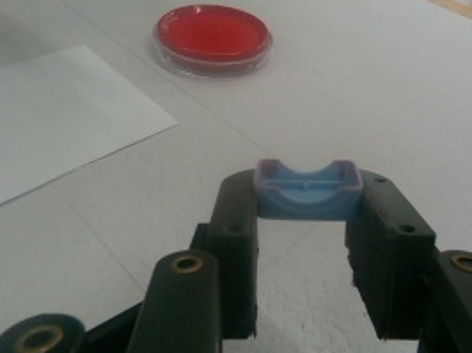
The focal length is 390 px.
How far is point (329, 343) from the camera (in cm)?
13.8
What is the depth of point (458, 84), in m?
0.280
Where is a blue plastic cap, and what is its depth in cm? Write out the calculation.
Pixel: (318, 194)
Endpoints: (254, 189), (361, 189)
Size in pixels = 361 − 254 = 107 px
Physical size ≈ 2.2 cm
Depth = focal length × physical size / size in pixels = 390 × 2.2 / 107 = 8.0 cm
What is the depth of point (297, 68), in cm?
26.7
